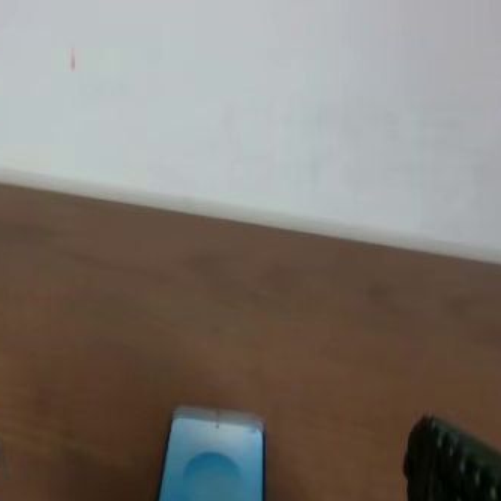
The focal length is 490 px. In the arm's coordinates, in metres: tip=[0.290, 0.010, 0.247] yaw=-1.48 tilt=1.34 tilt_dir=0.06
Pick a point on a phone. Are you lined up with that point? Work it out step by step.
Phone: pixel (210, 480)
Going straight down, the gripper lands: below the picture
Offset right in the picture ≈ 0.038 m
Offset up in the picture ≈ 0.120 m
Picture right, in the arm's axes = (cos(yaw), sin(yaw)) = (cos(-1.48), sin(-1.48)) = (0.091, -0.996)
Picture up, in the arm's axes = (-sin(yaw), cos(yaw)) = (0.996, 0.091)
Move = offset right × picture right + offset up × picture up = 0.038 × (0.091, -0.996) + 0.120 × (0.996, 0.091) = (0.123, -0.027) m
Target = tip + move = (0.290, 0.010) + (0.123, -0.027) = (0.413, -0.017) m
Distance to move = √(0.123² + (-0.027)²) = 0.126 m
Lined up (within 0.02 m)? 0.126 ≥ 0.02, so no
